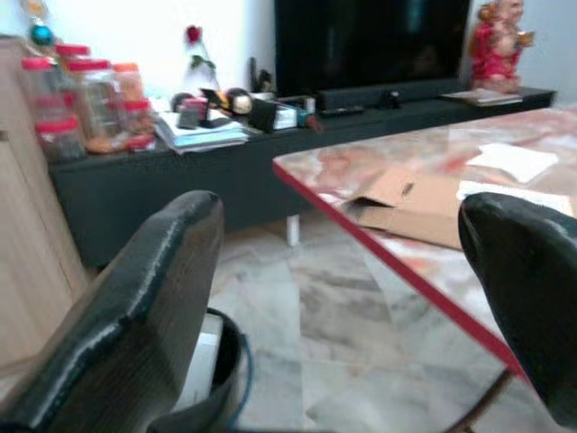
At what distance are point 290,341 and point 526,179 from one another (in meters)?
0.87

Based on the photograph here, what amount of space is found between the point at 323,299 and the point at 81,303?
129.6 cm

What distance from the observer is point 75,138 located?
1.03 meters

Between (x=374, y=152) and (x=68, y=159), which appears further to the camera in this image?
(x=68, y=159)

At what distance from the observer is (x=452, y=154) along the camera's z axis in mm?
562

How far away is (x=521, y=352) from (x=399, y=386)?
1055 millimetres

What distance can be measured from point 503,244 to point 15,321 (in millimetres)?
1186

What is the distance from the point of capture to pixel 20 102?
930mm

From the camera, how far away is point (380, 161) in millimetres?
541

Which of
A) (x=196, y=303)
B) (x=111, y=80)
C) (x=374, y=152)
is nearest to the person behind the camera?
(x=196, y=303)

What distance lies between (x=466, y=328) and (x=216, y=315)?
2.316ft

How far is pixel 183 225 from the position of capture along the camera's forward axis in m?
0.07

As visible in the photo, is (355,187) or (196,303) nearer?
(196,303)

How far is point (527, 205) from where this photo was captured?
0.08m

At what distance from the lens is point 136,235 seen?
0.232ft

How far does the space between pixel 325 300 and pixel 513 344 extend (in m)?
1.26

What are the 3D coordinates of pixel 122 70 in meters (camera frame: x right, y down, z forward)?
(-0.512, -0.435, 1.150)

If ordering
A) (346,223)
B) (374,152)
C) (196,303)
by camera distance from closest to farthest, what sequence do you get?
(196,303) → (346,223) → (374,152)

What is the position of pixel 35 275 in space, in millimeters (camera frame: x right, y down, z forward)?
(-633, 169, 929)

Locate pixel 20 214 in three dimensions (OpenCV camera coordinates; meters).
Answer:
(-0.621, 0.012, 0.859)

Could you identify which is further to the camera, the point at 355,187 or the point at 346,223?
the point at 355,187

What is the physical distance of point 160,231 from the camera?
0.231 feet

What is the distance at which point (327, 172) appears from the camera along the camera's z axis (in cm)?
50.6
